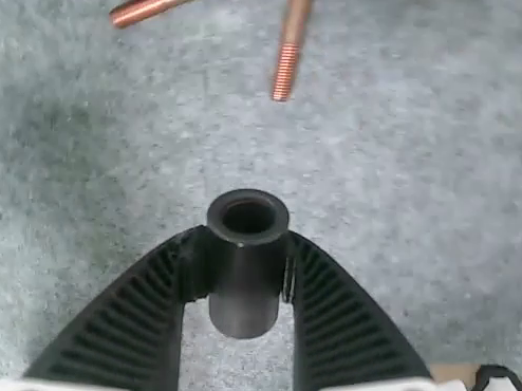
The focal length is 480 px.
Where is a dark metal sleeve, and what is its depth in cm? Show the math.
Position in the image: (247, 220)
Opposite edges: (210, 262), (285, 265)
Apparent size = sqrt((285 - 210)^2 + (265 - 262)^2) = 75 px
Physical size: about 1.9 cm
Distance from the camera = focal length * physical size / apparent size = 480 * 1.9 / 75 = 12.2 cm
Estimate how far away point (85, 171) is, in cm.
25.3
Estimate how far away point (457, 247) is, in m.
0.245
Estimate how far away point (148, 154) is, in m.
0.247
